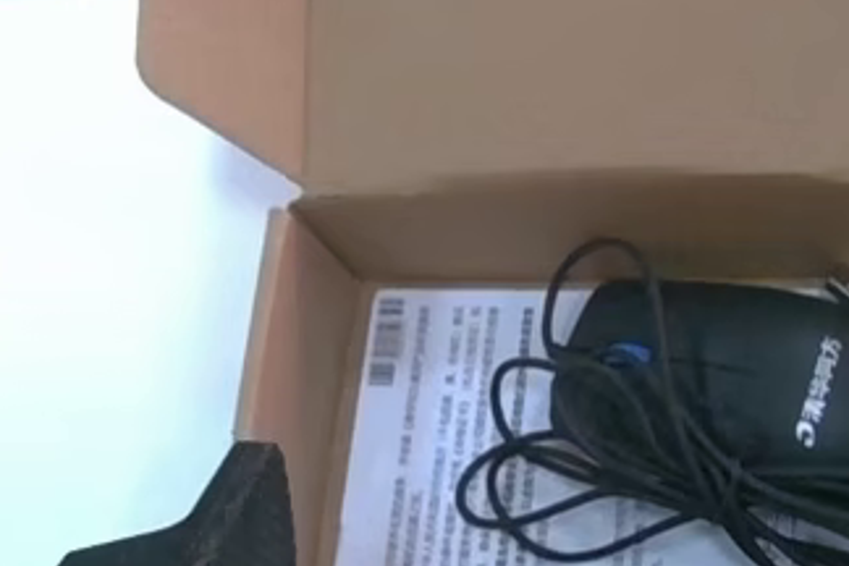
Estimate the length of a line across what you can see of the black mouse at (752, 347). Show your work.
True size: about 4.6 cm
Endpoints: (738, 457), (761, 286)
Size in pixels = sqrt((761 - 738)^2 + (457 - 286)^2) = 173 px
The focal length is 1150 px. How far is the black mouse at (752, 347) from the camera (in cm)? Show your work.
Distance = focal length * true size / size in pixels = 1150 * 4.6 / 173 = 30.6 cm
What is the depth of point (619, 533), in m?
0.32
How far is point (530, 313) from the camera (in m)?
0.34
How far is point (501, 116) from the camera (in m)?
0.30
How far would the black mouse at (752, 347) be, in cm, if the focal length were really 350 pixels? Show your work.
Distance = focal length * true size / size in pixels = 350 * 4.6 / 173 = 9.3 cm
